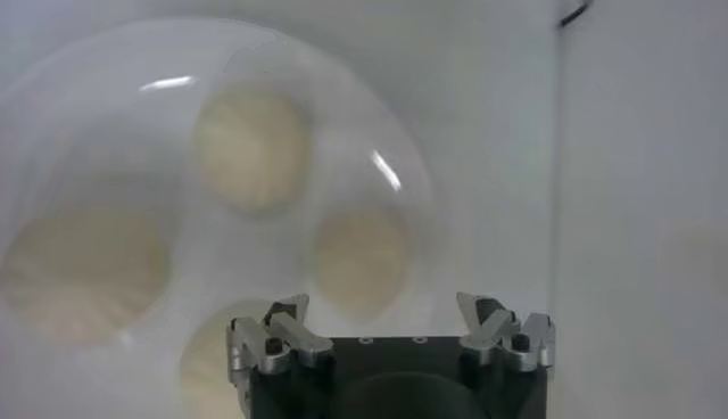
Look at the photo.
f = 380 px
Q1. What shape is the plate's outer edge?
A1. Round

Q2. distance from camera to the buns at pixel (x=253, y=148)? (in cm)
A2. 28.3 centimeters

Q3. Please compute the straight-line distance between the surface at (x=114, y=378) and the buns at pixel (x=253, y=148). (in cm)
A3. 17.9 centimeters

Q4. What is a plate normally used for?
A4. Holding or serving food

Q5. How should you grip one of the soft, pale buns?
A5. Close your jaws gently and stop at light contact so it doesn't get squashed.

Q6. What's the depth to the surface at (x=468, y=182)? (in cm)
A6. 39.4 centimeters

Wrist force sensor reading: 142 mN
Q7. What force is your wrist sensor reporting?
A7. My wrist sensor is reporting a force of 142 mN.

